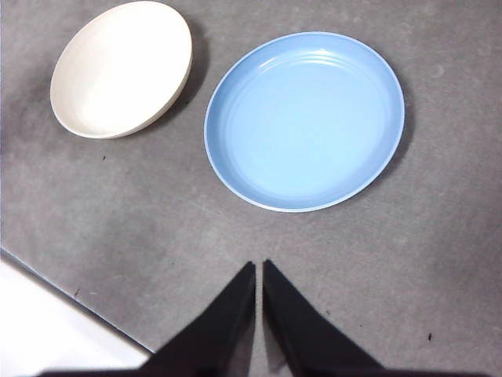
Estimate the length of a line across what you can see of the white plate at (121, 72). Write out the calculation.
Real size ≈ 19.7 cm
Opposite edges: (65, 127), (178, 14)
Apparent size = sqrt((178 - 65)^2 + (127 - 14)^2) = 160 px
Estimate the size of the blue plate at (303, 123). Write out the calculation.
Real size ≈ 19.8 cm
Opposite edges: (205, 122), (403, 122)
Apparent size = 403 - 205 = 198 px
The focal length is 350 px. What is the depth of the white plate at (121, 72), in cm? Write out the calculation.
Depth = focal length * real size / apparent size = 350 * 19.7 / 160 = 43.1 cm
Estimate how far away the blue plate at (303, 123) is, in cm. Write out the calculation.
Depth = focal length * real size / apparent size = 350 * 19.8 / 198 = 35.0 cm
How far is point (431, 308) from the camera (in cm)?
29.1
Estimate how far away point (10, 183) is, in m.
0.462
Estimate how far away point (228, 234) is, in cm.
36.0
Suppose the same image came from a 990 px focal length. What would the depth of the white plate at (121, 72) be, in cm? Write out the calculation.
Depth = focal length * real size / apparent size = 990 * 19.7 / 160 = 121.9 cm
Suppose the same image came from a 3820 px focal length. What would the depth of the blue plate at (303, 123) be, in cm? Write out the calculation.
Depth = focal length * real size / apparent size = 3820 * 19.8 / 198 = 382.0 cm
